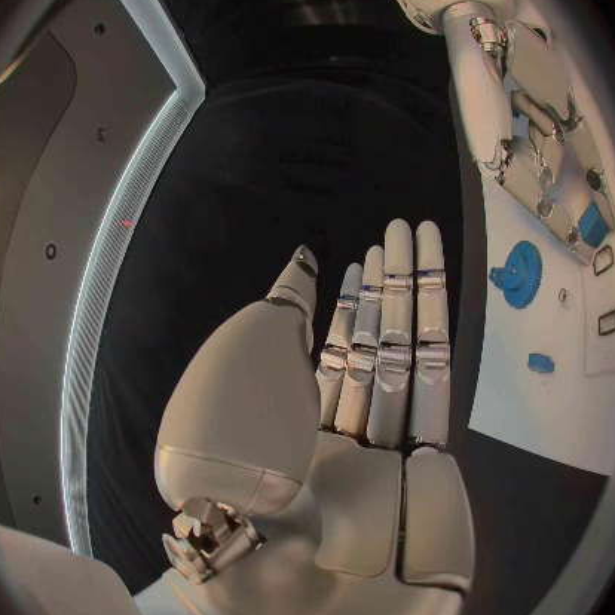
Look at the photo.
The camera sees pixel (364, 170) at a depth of 26 inches.
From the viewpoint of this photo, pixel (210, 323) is 26 inches away.
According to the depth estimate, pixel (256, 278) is 26 inches from the camera.
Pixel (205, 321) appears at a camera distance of 27 inches.
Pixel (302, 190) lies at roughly 28 inches from the camera.
